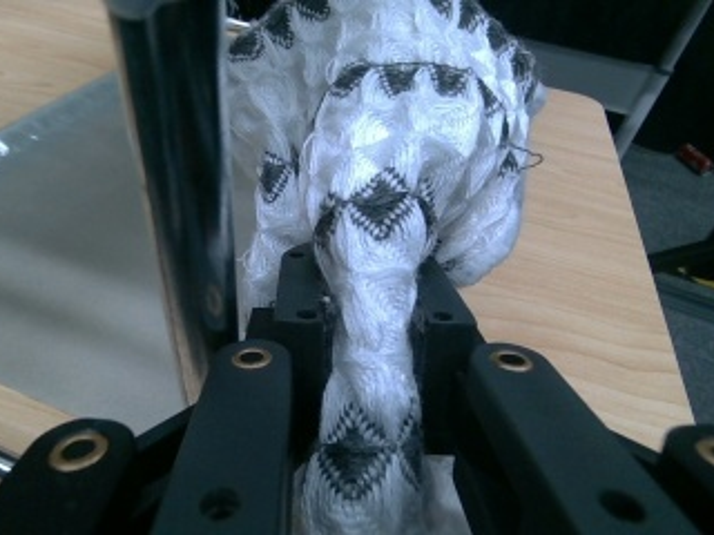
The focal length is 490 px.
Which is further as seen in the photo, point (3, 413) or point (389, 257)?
point (3, 413)

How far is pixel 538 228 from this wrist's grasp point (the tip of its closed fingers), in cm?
24.2

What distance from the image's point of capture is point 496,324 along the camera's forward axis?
0.252 meters

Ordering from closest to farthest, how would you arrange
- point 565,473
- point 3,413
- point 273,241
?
1. point 565,473
2. point 273,241
3. point 3,413

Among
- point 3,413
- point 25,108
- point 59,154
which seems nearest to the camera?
point 3,413

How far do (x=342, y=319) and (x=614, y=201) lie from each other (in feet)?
1.099

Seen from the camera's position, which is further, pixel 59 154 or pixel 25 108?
pixel 25 108

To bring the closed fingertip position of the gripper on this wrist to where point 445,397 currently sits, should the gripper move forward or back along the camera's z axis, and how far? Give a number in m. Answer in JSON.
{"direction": "back", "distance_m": 0.031}

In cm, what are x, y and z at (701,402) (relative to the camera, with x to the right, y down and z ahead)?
(71.8, 28.3, 107.7)

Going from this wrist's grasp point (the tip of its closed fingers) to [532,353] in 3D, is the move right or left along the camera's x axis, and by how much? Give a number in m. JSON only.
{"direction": "right", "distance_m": 0.028}

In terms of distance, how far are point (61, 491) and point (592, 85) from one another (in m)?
1.775

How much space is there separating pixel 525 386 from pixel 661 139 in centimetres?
218.2

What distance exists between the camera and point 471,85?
0.301 ft

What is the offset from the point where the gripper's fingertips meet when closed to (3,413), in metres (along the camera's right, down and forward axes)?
(-0.136, 0.051, 0.063)

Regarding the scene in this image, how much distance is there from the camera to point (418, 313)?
8.5 centimetres

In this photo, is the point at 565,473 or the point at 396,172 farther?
the point at 396,172

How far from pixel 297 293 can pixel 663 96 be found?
2.071 m

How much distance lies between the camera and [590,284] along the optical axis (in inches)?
11.32

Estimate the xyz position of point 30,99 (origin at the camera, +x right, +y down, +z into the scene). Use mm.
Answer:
(-256, -132, 356)

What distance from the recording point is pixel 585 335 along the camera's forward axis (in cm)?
25.6

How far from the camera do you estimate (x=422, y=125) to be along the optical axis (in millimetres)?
89

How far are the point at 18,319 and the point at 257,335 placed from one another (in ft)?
0.624

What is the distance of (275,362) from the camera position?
2.77 inches

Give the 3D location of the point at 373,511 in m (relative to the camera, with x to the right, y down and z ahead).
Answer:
(0.002, 0.036, 0.072)

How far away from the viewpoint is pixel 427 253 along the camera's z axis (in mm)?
89

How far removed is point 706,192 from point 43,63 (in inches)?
79.03

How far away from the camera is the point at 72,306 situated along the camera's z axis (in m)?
0.218
